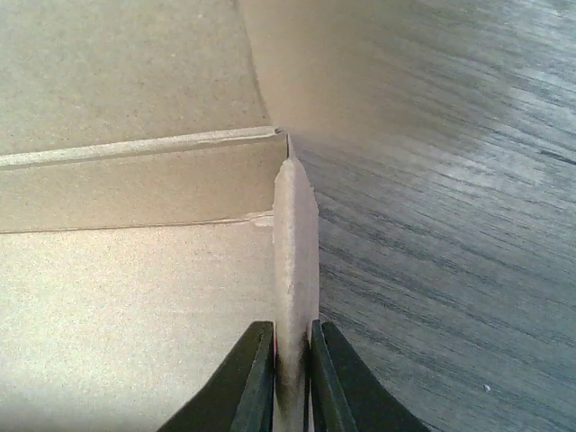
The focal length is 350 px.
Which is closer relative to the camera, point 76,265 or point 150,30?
point 76,265

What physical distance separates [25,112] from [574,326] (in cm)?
26.3

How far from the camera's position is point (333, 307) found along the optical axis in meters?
0.144

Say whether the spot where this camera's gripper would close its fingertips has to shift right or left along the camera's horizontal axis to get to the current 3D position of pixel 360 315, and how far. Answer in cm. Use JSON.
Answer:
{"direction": "right", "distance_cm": 2.9}

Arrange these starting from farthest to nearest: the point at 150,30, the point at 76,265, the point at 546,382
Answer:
1. the point at 150,30
2. the point at 76,265
3. the point at 546,382

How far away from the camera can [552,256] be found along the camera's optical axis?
0.143m

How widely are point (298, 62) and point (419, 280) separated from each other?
11.4 centimetres

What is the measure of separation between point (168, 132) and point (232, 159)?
0.112 ft

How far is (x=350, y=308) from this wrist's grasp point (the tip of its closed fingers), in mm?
54

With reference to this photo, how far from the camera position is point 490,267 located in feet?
0.471

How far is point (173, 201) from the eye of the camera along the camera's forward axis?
155 millimetres

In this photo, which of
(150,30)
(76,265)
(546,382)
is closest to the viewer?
(546,382)

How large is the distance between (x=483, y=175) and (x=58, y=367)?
0.199 metres

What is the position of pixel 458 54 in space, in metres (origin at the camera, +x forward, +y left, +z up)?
(0.164, -0.081, 0.076)

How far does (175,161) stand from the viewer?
0.160 metres

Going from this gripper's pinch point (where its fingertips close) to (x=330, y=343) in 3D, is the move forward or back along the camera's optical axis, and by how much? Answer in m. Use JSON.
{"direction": "back", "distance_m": 0.019}

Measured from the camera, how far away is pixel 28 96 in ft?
0.571

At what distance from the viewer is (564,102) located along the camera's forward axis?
15.6 centimetres

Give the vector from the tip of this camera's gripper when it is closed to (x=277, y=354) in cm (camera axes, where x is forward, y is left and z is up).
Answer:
(-1.4, 0.4, 0.3)

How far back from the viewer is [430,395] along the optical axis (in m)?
0.135

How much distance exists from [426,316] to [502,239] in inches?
1.80

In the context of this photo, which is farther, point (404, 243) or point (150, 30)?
point (150, 30)

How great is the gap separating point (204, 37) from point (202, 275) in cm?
11.8

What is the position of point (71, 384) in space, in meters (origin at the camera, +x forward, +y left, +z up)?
(0.144, 0.089, -0.070)

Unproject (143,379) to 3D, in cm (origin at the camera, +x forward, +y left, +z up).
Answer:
(14.1, 5.8, -6.6)

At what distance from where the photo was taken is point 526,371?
0.135m

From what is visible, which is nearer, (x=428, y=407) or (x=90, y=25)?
(x=428, y=407)
